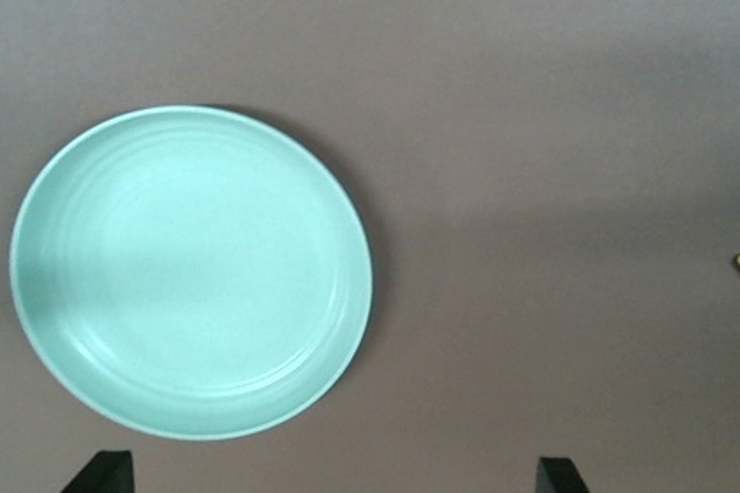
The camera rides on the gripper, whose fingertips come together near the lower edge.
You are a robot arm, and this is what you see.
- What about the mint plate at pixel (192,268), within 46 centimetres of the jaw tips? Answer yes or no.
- yes
